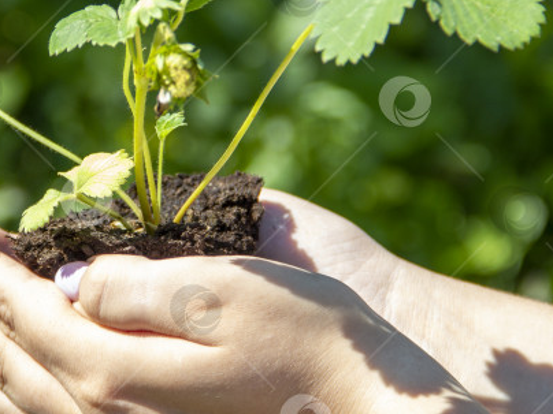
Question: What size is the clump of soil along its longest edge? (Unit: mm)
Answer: approximately 88 mm

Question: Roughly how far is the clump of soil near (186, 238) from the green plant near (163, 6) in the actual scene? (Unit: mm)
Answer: approximately 95 mm

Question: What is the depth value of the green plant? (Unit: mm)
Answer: approximately 443 mm

